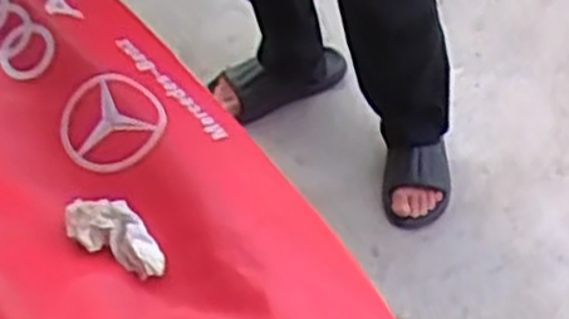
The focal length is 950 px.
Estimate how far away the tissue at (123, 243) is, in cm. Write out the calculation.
Edge pixels: (65, 207), (166, 259)
True span: about 8.5 cm
Span in the image = sqrt((166 - 65)^2 + (259 - 207)^2) = 114 px
Depth = focal length * true span / span in the image = 950 * 8.5 / 114 = 70.8 cm
